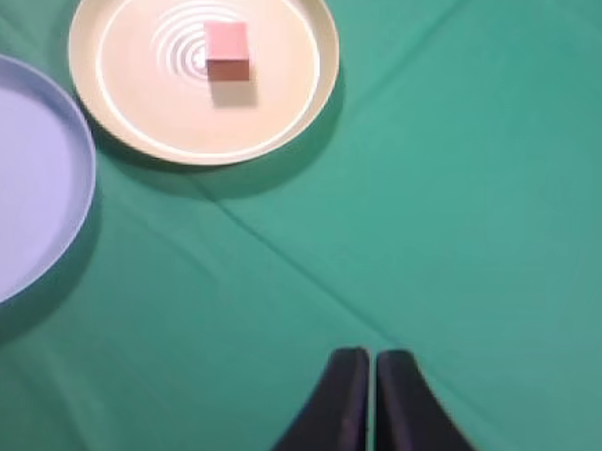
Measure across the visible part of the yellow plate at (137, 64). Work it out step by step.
Actual span ≈ 18.7 cm
Edge pixels: (68, 51), (338, 51)
Span in pixels = 338 − 68 = 270 px
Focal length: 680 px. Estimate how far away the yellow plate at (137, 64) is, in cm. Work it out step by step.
Depth = focal length × actual span ÷ span in pixels = 680 × 18.7 ÷ 270 = 47.1 cm
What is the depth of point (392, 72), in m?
0.522
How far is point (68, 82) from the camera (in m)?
0.484
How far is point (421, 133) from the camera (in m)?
0.506
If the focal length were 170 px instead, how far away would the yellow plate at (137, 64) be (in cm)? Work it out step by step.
Depth = focal length × actual span ÷ span in pixels = 170 × 18.7 ÷ 270 = 11.8 cm
